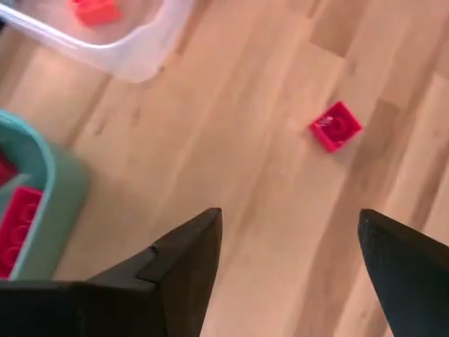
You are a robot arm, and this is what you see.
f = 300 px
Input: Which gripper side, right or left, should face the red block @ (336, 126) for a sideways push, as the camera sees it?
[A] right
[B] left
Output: A
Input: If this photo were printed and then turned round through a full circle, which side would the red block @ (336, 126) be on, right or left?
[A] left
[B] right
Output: B
